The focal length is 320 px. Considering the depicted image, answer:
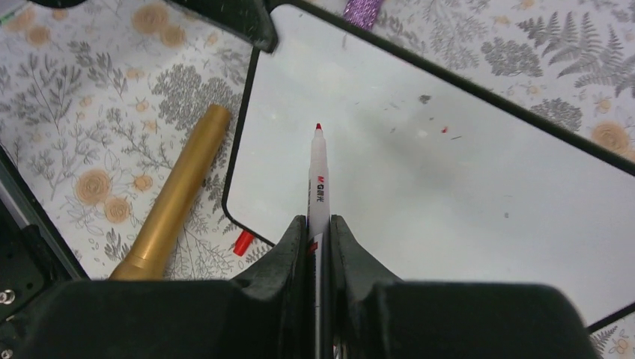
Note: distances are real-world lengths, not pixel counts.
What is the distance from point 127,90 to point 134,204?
14.1cm

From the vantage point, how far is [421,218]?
228 mm

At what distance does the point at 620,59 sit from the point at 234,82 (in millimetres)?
455

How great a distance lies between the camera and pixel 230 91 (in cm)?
37.9

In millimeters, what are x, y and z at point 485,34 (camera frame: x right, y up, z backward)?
(200, 181, -390)

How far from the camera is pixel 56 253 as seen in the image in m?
0.34

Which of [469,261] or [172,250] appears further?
[172,250]

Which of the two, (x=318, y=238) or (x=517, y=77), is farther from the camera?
(x=517, y=77)

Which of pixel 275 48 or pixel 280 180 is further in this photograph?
pixel 280 180

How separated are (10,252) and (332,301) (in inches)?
15.82

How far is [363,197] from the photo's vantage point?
9.37 inches

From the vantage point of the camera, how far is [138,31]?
15.82 inches

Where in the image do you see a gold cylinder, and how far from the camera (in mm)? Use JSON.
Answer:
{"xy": [176, 197], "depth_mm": 321}

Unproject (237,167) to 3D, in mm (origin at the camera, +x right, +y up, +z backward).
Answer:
(-71, 14, -274)

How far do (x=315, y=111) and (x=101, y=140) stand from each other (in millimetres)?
289

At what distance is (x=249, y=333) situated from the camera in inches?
1.88

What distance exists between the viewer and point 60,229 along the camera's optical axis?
0.34 m

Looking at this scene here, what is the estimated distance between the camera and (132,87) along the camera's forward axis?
0.38m

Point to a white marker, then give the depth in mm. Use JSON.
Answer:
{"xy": [317, 176], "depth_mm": 154}

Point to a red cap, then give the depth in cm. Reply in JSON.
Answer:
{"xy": [242, 242], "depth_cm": 32.9}
